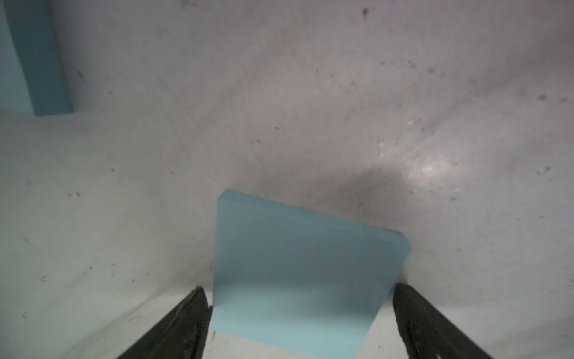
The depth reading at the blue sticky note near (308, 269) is 3.4 in.
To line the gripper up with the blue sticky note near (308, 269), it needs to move 0.2 in right.
